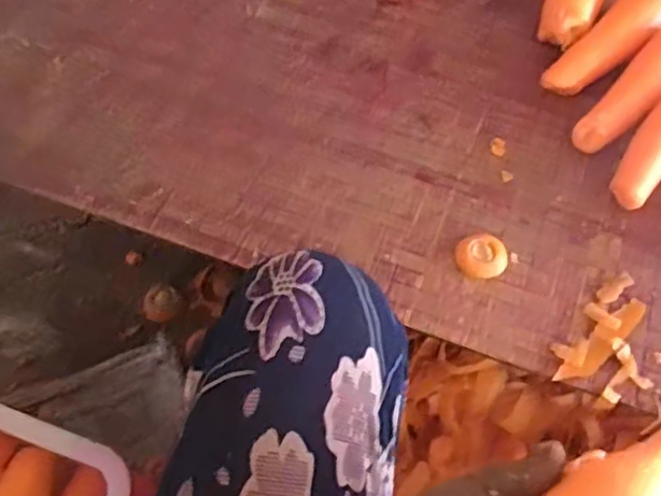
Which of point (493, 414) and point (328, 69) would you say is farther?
point (328, 69)

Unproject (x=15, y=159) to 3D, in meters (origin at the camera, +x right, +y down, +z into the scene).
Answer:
(-0.244, -0.069, 0.555)

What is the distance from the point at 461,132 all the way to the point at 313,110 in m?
0.129

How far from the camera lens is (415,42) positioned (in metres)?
0.617

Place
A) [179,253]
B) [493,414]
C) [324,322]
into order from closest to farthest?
[324,322], [493,414], [179,253]

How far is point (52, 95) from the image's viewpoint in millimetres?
599

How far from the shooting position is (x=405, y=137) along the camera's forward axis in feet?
1.838

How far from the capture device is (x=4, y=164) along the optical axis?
0.552m

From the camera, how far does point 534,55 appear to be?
23.75 inches

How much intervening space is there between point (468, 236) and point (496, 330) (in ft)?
0.257

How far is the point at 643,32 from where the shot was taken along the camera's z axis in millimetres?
557

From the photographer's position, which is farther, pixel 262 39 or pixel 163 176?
pixel 262 39

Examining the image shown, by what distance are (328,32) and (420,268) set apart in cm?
26.3

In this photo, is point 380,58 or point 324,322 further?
point 380,58

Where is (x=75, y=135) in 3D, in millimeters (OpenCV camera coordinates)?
(-203, -91, 566)

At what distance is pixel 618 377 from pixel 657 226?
0.442ft

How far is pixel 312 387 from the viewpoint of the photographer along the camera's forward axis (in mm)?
357

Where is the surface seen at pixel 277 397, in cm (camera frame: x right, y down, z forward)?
(-2.7, 7.9, 35.5)

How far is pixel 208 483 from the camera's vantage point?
1.153 feet

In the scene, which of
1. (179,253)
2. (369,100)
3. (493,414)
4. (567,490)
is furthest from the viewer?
(179,253)

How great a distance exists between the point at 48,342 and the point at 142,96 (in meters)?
0.436

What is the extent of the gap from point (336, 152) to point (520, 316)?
20.5cm

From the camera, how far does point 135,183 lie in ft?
1.778
